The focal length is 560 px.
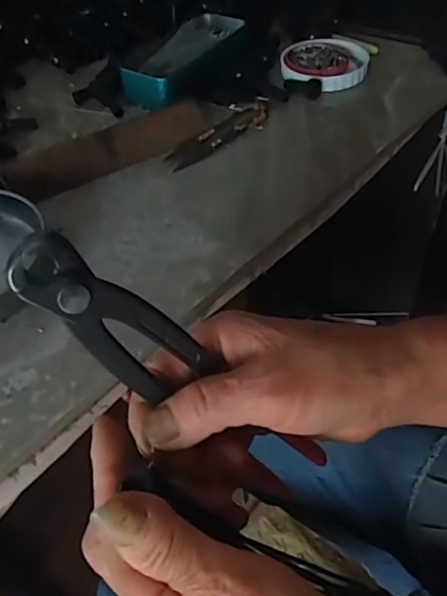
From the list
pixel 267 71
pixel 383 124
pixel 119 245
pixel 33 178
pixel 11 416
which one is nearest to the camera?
pixel 11 416

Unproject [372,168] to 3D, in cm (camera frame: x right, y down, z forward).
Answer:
(13.0, -11.4, 48.9)

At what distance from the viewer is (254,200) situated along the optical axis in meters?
0.45

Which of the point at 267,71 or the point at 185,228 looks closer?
the point at 185,228

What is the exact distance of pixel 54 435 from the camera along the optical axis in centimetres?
32.4

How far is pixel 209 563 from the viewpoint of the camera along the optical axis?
0.681 feet

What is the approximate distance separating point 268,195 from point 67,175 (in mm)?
171

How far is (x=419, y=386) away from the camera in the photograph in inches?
10.00

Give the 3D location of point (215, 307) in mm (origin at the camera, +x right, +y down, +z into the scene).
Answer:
(-6, 7, 396)

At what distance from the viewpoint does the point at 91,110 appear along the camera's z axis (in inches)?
21.81

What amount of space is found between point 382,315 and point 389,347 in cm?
98.7

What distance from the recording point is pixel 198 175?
1.536ft

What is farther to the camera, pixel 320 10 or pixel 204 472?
pixel 320 10

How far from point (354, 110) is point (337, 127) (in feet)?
0.12

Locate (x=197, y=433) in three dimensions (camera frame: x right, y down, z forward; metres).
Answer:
(-0.011, 0.057, 0.236)

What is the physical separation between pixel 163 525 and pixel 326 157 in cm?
35.5

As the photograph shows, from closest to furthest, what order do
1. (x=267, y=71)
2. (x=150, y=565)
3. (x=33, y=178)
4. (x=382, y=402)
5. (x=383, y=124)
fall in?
(x=150, y=565), (x=382, y=402), (x=33, y=178), (x=383, y=124), (x=267, y=71)

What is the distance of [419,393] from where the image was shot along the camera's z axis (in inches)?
10.13

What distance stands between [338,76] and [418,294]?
62.6 cm

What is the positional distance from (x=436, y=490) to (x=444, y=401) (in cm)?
22.6

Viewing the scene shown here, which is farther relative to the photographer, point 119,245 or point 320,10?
point 320,10

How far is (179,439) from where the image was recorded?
0.777 ft

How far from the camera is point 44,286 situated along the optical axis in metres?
0.20
